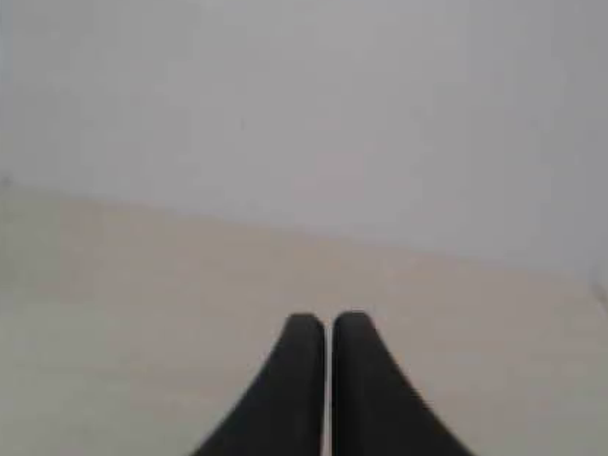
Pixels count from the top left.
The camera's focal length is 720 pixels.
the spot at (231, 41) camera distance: 61.1 cm
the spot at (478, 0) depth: 59.3 cm
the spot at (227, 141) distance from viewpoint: 64.8 cm
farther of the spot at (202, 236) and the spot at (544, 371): the spot at (202, 236)
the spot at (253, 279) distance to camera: 61.1 cm
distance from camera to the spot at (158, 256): 62.1 cm
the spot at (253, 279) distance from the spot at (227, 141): 13.0 cm
